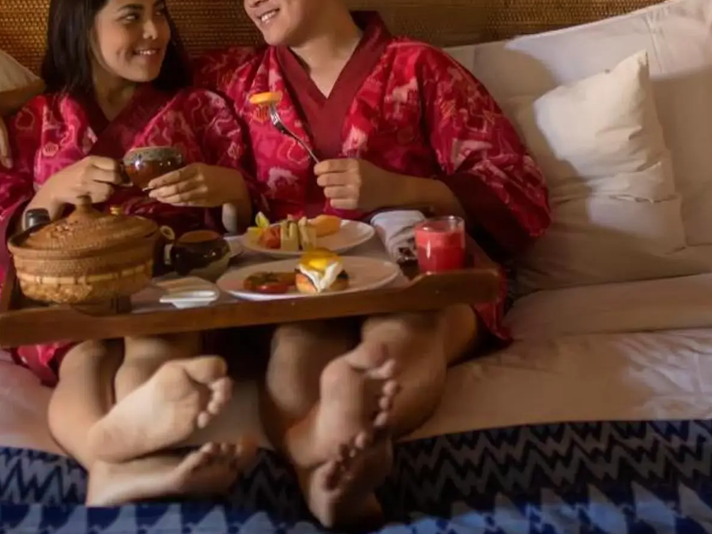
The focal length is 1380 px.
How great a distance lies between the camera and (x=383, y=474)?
71.1 inches

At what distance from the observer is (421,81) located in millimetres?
2648

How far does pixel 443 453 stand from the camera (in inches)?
77.3

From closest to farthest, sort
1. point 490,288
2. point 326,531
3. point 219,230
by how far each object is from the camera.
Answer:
point 326,531, point 490,288, point 219,230

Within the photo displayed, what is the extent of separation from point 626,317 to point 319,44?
0.77 metres

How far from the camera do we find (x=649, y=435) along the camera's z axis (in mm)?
2029

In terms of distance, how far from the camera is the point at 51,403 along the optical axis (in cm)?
211

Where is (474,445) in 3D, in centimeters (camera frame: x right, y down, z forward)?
(16, 25, 198)

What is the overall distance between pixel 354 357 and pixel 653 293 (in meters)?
0.88

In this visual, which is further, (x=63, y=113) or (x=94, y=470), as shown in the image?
(x=63, y=113)

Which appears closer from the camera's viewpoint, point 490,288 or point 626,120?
point 490,288

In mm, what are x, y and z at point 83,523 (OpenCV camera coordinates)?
(-340, 317, 1746)

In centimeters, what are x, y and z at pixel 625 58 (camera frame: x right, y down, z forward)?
(56, -43, 287)

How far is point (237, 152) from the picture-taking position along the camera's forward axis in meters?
2.65

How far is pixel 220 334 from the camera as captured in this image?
2.35 metres

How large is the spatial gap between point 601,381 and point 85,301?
2.68 ft

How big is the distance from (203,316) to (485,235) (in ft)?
2.45

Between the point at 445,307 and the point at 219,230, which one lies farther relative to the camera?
the point at 219,230

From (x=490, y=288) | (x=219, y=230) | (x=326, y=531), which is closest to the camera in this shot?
(x=326, y=531)

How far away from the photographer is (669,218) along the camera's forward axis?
8.99 feet

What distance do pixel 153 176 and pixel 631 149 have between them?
962 millimetres

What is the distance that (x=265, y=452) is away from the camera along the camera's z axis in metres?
1.94

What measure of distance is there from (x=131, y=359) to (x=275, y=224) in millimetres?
452
